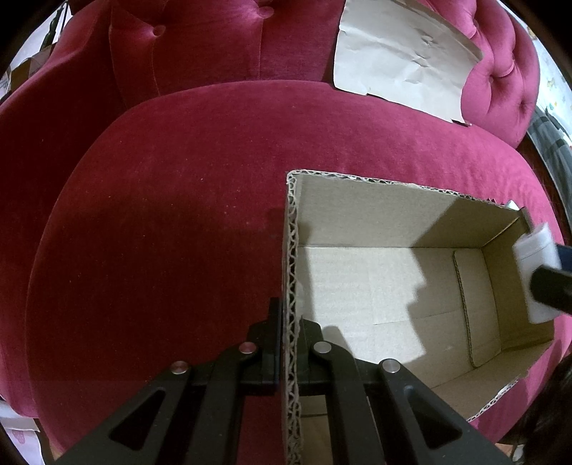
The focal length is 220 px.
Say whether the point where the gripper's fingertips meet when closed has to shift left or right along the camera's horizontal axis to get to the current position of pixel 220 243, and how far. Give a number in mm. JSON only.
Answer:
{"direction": "left", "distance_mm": 42}

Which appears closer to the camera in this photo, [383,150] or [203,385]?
[203,385]

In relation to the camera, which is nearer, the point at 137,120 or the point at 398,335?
the point at 398,335

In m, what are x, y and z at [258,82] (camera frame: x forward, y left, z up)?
(0.271, 0.037, 0.258)

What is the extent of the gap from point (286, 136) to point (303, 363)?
0.662 feet

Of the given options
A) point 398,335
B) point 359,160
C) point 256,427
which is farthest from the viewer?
point 359,160

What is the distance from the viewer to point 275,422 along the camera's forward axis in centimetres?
9.8

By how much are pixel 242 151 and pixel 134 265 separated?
138 millimetres

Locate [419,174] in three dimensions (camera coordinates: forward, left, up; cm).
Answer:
(19.1, -14.7, 7.8)

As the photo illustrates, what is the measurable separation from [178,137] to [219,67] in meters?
0.194

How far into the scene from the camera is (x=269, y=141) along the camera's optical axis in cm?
19.7

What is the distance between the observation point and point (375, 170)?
0.614ft

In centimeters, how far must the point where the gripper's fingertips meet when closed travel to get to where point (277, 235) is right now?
4.8

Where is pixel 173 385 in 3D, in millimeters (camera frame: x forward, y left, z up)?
(56, 36, -46)

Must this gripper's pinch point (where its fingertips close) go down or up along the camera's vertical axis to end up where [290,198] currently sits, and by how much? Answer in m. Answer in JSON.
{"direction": "up", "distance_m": 0.054}

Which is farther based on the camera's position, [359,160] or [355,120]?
[355,120]

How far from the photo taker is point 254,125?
0.210m

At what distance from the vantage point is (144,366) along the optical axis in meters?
0.106

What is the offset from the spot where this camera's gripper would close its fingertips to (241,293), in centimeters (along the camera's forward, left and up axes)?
(0.2, 2.5, 0.6)

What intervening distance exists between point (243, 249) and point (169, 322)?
2.74 inches

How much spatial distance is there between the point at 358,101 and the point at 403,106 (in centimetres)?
9.2

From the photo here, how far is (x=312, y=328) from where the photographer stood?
93 mm

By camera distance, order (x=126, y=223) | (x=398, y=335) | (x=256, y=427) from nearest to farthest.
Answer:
1. (x=256, y=427)
2. (x=398, y=335)
3. (x=126, y=223)

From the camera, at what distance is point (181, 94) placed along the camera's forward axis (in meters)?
0.260

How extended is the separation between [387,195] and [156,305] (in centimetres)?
15.4

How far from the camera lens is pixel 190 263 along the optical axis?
140 millimetres

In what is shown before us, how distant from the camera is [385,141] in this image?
8.30 inches
